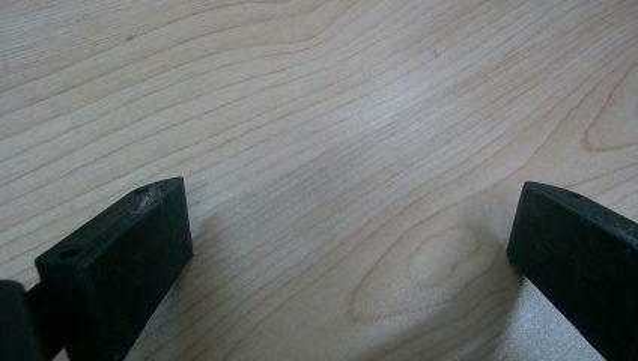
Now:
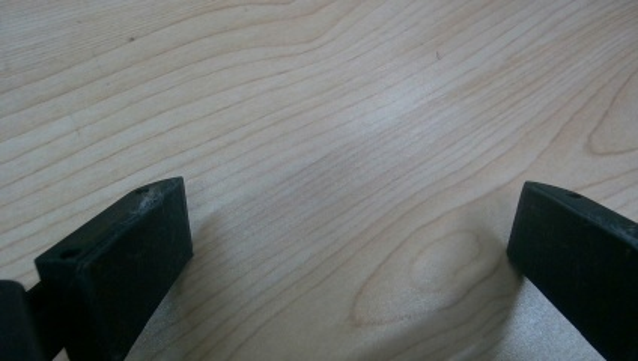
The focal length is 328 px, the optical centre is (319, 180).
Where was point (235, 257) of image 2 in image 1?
[234, 254]
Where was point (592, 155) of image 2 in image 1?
[588, 151]
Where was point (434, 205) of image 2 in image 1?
[432, 201]
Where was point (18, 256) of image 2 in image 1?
[18, 253]
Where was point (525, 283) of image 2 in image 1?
[524, 278]
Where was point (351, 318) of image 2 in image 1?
[350, 313]
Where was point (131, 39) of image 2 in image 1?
[130, 38]
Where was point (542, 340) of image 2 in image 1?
[540, 334]
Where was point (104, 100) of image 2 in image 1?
[103, 98]
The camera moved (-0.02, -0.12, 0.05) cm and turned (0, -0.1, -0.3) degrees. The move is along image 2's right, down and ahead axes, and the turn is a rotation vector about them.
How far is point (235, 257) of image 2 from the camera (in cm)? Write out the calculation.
In image 1: (234, 254)
Lens distortion: small
Without the rotation = (234, 254) rotated by (0, 0.1, 0.3) degrees = (234, 254)
Parallax in y = 254 − 257 = -3 px, too small to triangulate
Depth by eye ≈ 9.6 cm
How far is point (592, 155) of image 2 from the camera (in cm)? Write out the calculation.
In image 1: (588, 151)
Lens distortion: small
Without the rotation = (588, 151) rotated by (0, 0.1, 0.3) degrees = (589, 152)
Parallax in x = 589 − 592 = -3 px, too small to triangulate
Depth by eye ≈ 11.1 cm
